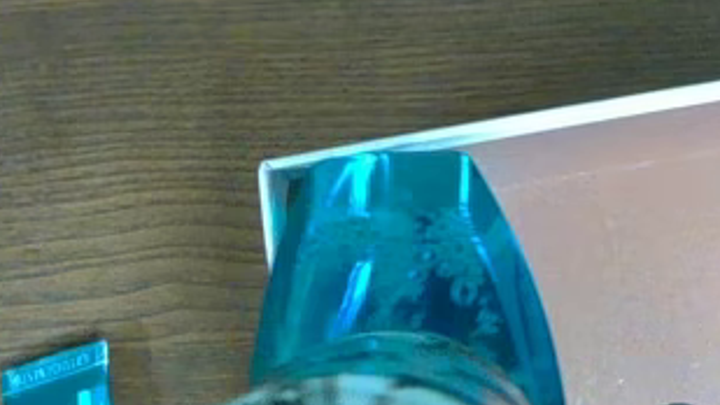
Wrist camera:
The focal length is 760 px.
Seen from the camera, the surface at (x=24, y=175) lies at a depth of 245 mm.
The surface at (x=711, y=296) and the surface at (x=222, y=64) sit about 162 mm from each other.
The surface at (x=61, y=194) and the surface at (x=602, y=17) sit about 173 mm from each other.
The surface at (x=264, y=1) lies at roughly 237 mm from the camera.
In this image, the depth of the surface at (x=711, y=296) is roughly 209 mm.
The distance of the surface at (x=87, y=273) from the surface at (x=24, y=175) is about 37 mm.
The surface at (x=602, y=17) sits 221 mm from the camera.
